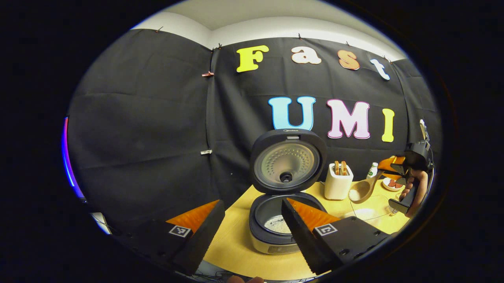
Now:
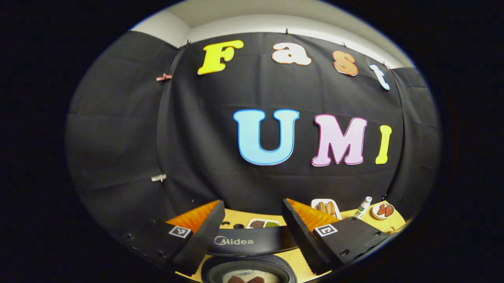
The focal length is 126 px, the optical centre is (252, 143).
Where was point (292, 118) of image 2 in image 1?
[311, 102]
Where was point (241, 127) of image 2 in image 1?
[274, 109]
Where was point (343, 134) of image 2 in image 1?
[350, 114]
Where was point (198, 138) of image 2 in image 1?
[242, 119]
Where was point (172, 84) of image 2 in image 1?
[215, 79]
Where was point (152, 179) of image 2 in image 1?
[201, 153]
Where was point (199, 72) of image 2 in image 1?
[238, 70]
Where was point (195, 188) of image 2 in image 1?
[235, 160]
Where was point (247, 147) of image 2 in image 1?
[280, 124]
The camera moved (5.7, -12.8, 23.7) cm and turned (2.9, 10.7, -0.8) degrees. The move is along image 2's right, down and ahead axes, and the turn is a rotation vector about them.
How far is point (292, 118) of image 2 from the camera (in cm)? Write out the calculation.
In image 1: (311, 102)
Lens distortion: too large to triangulate
Estimated depth ≈ 58.8 cm
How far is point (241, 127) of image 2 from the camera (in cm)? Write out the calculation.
In image 1: (274, 109)
Lens distortion: too large to triangulate
Estimated depth ≈ 62.6 cm
